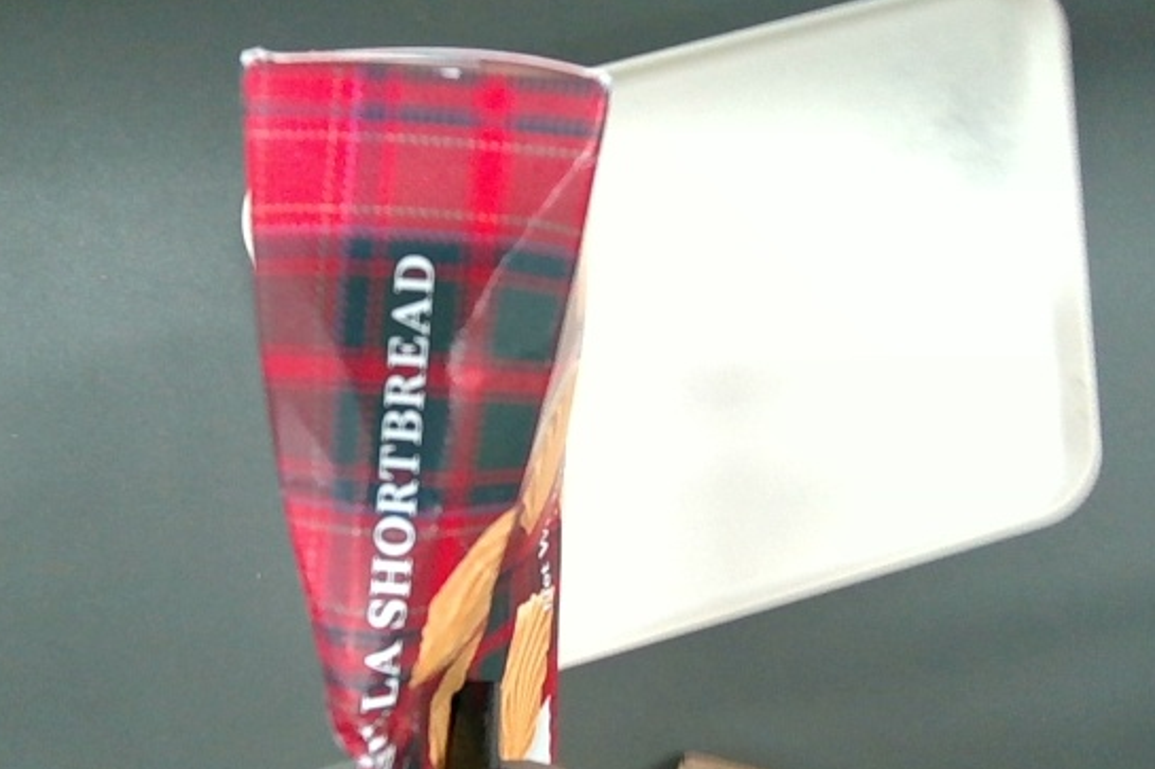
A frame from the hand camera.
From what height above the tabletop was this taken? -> 38.4 cm.
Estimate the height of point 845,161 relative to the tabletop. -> 0.0 cm.
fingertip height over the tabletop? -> 23.4 cm.
